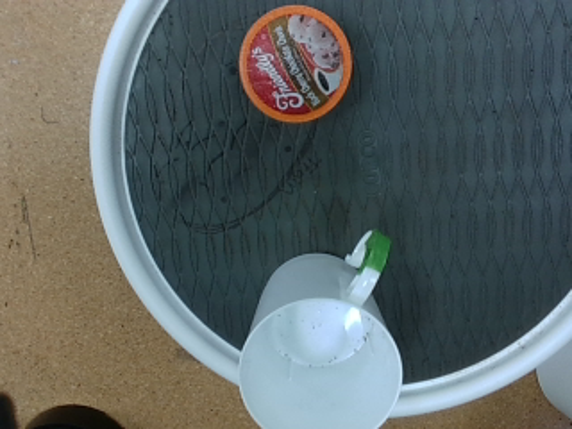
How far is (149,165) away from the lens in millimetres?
305

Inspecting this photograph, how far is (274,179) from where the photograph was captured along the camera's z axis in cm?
30.6

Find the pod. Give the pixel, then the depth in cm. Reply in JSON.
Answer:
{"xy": [299, 65], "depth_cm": 24.5}

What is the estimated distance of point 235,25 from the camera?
11.26 inches

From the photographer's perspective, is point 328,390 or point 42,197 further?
point 42,197

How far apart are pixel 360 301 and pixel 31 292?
0.391 meters

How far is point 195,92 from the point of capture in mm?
295

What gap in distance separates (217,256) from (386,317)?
4.19 inches

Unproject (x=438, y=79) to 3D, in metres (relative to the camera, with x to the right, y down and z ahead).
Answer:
(0.075, -0.070, 0.289)

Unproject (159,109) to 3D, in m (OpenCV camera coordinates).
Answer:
(-0.073, -0.056, 0.297)

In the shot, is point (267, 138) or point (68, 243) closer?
point (267, 138)

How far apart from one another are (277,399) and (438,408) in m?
0.109

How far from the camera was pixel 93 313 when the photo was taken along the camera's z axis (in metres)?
0.521

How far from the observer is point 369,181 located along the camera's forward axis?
0.305 meters

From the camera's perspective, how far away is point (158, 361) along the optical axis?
53.3 cm

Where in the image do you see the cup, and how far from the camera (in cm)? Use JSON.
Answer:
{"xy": [322, 349], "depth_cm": 31.5}

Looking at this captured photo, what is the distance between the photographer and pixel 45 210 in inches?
19.53

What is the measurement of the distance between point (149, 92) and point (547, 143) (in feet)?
0.706
